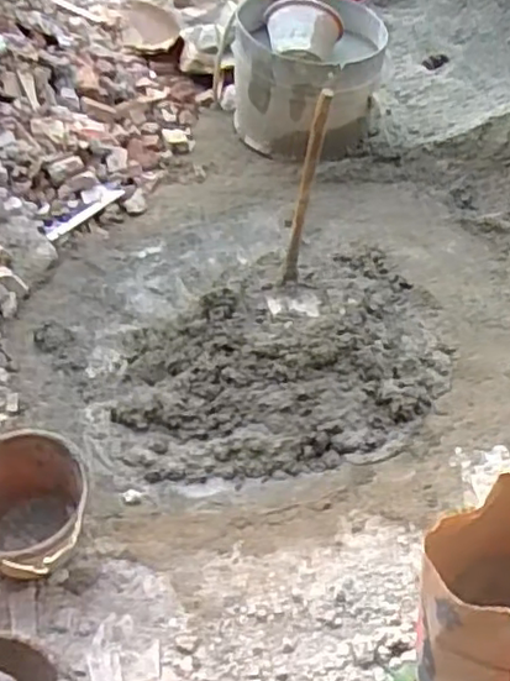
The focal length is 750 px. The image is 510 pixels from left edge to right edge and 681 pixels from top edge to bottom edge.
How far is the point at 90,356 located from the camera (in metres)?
2.139

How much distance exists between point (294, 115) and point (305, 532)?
158.5cm

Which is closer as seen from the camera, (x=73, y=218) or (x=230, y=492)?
(x=230, y=492)

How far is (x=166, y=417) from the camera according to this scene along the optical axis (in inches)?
75.55

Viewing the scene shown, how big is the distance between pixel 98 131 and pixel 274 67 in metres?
0.667

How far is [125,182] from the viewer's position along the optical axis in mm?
2549

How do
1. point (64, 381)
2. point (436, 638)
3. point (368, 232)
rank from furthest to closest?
point (368, 232)
point (64, 381)
point (436, 638)

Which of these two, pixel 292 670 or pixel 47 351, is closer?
pixel 292 670

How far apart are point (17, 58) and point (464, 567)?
7.152ft

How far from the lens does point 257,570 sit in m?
1.604

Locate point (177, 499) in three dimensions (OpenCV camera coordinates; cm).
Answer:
(-17.9, 37.1, 179.8)

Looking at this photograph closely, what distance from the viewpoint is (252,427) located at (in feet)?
6.137

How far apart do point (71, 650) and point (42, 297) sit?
1057 mm

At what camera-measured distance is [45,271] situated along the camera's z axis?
7.467 ft

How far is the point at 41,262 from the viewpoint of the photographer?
228.1 cm

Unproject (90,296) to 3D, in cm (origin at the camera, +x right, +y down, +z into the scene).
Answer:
(-49.0, -13.7, 230.4)

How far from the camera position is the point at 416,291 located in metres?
2.333

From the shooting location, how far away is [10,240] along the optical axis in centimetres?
226.2

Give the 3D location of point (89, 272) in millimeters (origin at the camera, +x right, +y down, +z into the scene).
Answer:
(-500, -209, 2327)

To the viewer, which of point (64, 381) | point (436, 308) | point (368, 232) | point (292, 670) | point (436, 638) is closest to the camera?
point (436, 638)

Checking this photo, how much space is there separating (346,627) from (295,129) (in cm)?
180.5

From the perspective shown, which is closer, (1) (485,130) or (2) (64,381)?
(2) (64,381)

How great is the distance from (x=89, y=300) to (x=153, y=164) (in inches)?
26.87
